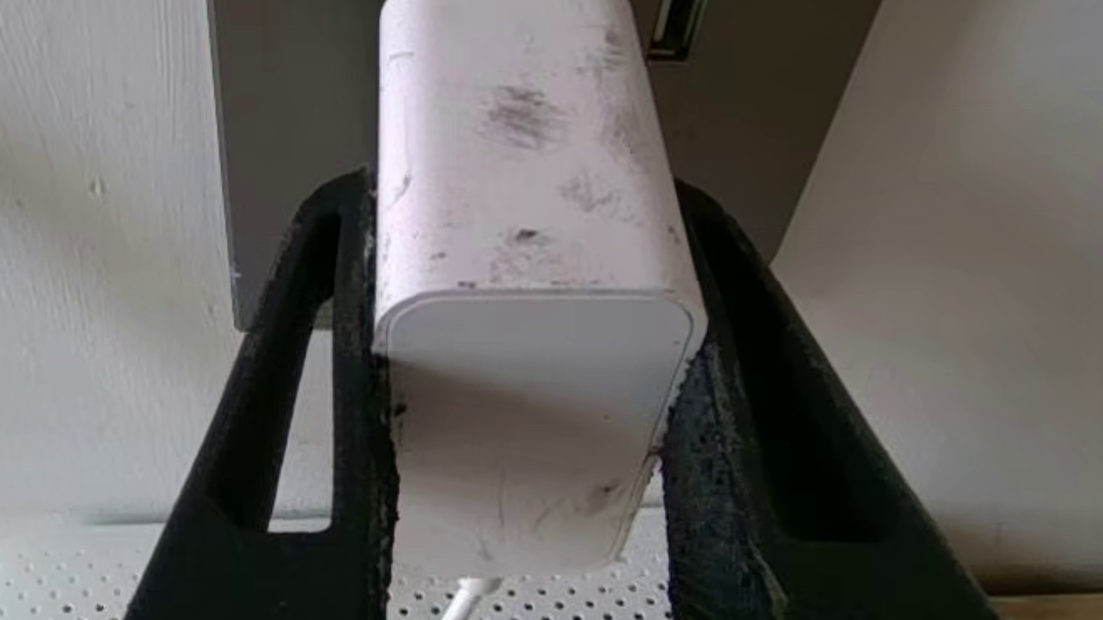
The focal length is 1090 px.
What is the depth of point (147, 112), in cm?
15.8
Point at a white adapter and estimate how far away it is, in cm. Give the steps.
Location: (538, 313)
Edge pixels: (376, 276), (694, 276)
Size in pixels = 694 - 376 = 318 px
Actual size ≈ 2.8 cm
Distance from the camera = focal length * actual size / size in pixels = 1090 * 2.8 / 318 = 9.6 cm
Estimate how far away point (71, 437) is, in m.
0.21
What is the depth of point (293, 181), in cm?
15.8
